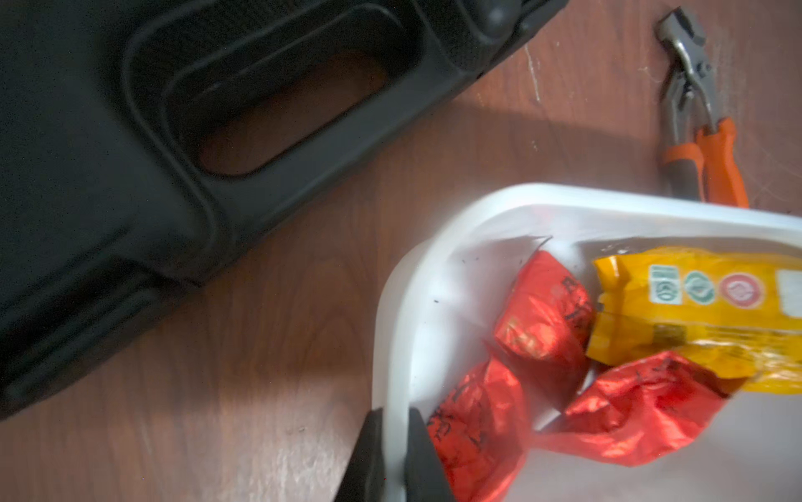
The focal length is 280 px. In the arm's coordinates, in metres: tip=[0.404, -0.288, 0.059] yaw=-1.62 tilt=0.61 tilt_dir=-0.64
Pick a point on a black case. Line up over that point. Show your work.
Black case: pixel (123, 75)
Going straight down, the gripper lands at: (364, 372)
Offset right in the picture: about -0.066 m
Offset up in the picture: about 0.085 m
Picture right, in the arm's axes = (cos(yaw), sin(yaw)) = (cos(-1.62), sin(-1.62)) = (-0.049, -0.999)
Picture up, in the arm's axes = (-sin(yaw), cos(yaw)) = (0.999, -0.049)
Move = offset right * picture right + offset up * picture up = -0.066 * (-0.049, -0.999) + 0.085 * (0.999, -0.049) = (0.088, 0.062) m
New position = tip + move = (0.404, -0.288) + (0.088, 0.062) = (0.492, -0.226) m
Length of the move = sqrt(0.088^2 + 0.062^2) = 0.108 m
Already lined up (within 0.02 m)? 0.108 >= 0.02, so no
